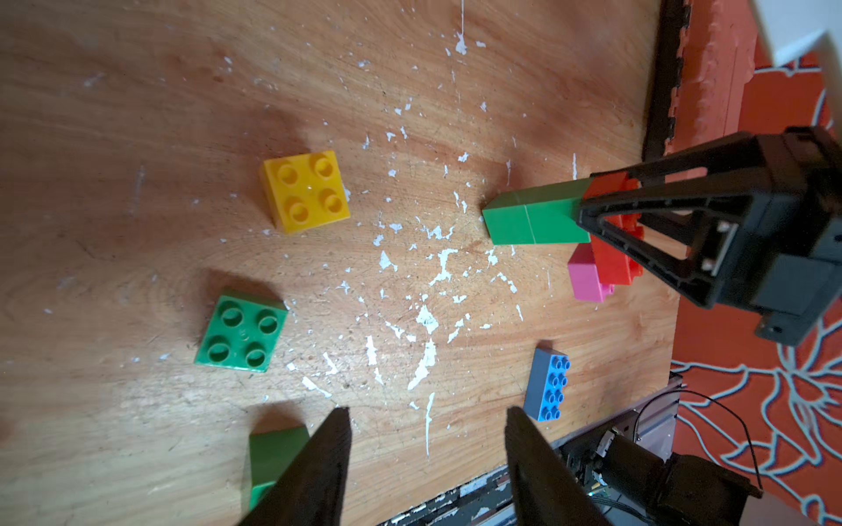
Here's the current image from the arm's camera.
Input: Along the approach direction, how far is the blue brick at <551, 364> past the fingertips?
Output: 5.9 in.
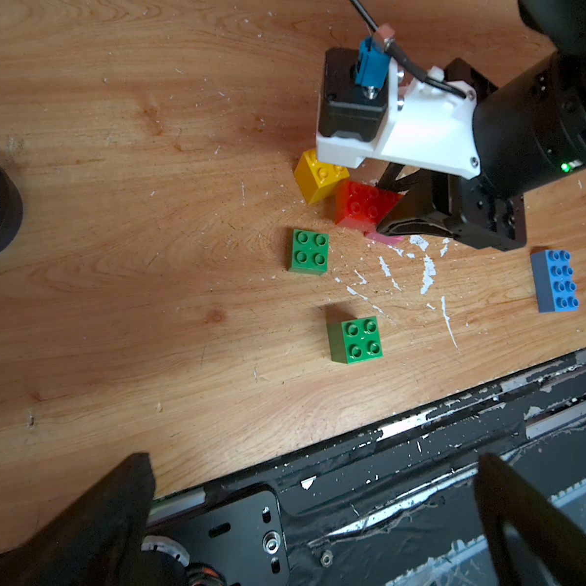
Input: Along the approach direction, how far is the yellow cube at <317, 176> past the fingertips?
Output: 8.7 in.
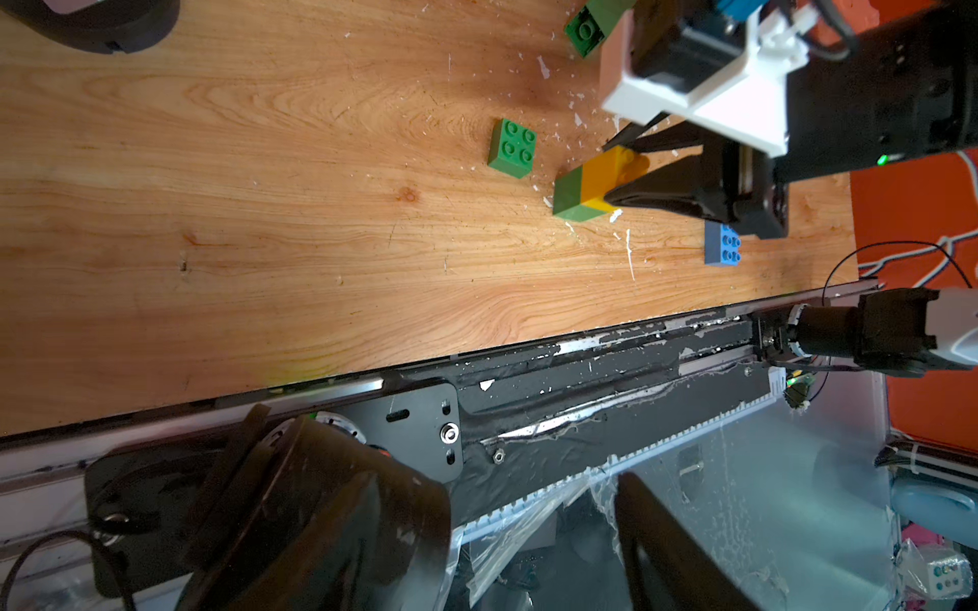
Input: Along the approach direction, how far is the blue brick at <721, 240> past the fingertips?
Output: 12.0 in.
